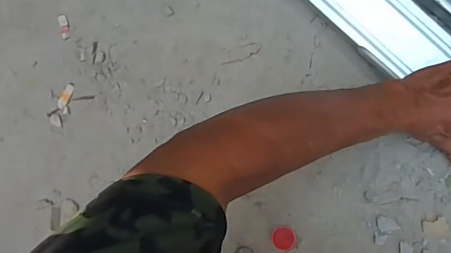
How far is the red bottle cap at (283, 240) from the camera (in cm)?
51.7
